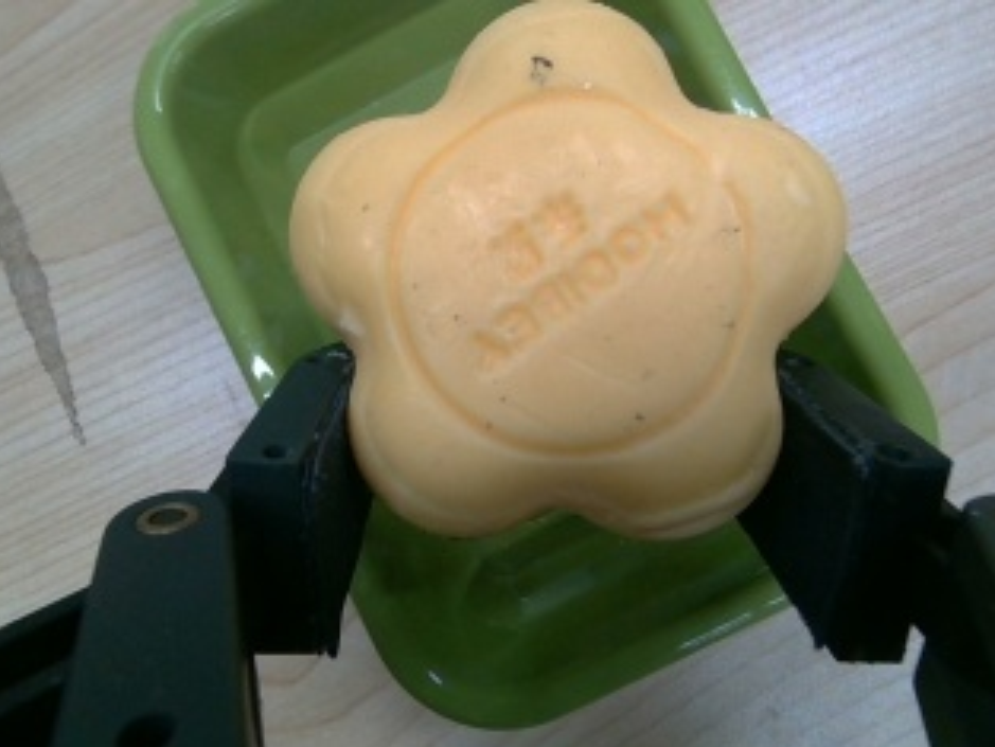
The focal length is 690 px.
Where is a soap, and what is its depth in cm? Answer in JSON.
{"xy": [567, 236], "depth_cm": 6.2}
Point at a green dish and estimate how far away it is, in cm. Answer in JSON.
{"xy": [481, 596], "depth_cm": 12.5}
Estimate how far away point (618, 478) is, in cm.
6.5
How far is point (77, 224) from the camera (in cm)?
15.2
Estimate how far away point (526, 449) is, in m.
0.064
